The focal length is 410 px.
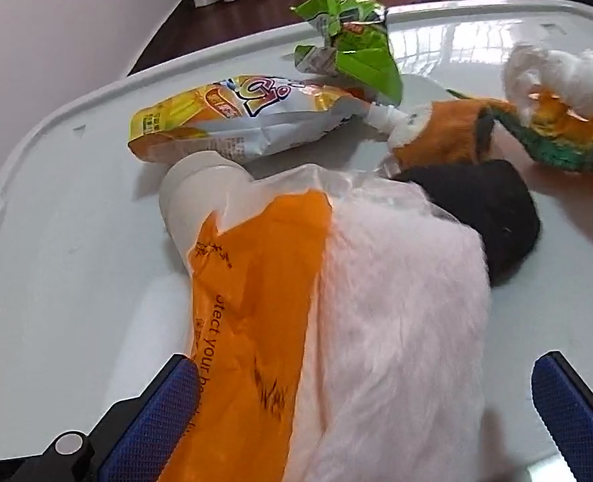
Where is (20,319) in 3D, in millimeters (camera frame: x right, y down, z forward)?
(-175, 47, 212)

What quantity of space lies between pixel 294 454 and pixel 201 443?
0.03 m

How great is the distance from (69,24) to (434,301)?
1.11 m

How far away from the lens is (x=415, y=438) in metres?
0.08

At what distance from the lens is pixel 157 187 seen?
0.26m

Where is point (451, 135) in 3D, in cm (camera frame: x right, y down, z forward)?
(7.0, -5.0, 17.7)

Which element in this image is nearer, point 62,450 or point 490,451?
point 62,450

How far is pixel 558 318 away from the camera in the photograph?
139 mm

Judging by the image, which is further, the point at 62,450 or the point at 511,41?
the point at 511,41

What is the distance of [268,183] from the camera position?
0.12 metres

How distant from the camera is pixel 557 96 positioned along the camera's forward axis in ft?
0.54

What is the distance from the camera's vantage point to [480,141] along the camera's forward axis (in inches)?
7.10

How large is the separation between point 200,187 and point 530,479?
0.18 m

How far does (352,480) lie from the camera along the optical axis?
8.1 centimetres

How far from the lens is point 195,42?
1451 mm

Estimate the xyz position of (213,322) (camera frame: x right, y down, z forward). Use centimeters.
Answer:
(-2.5, 2.4, 11.9)

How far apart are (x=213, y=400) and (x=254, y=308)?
1.20 inches

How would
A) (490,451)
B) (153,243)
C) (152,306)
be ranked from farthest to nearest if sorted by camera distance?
1. (153,243)
2. (152,306)
3. (490,451)

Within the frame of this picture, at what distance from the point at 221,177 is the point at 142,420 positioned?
11.7cm

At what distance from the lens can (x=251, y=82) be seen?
23.0cm

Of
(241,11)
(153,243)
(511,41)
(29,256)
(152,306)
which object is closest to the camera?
(152,306)

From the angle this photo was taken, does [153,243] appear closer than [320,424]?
No

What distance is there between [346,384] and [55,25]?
3.459ft
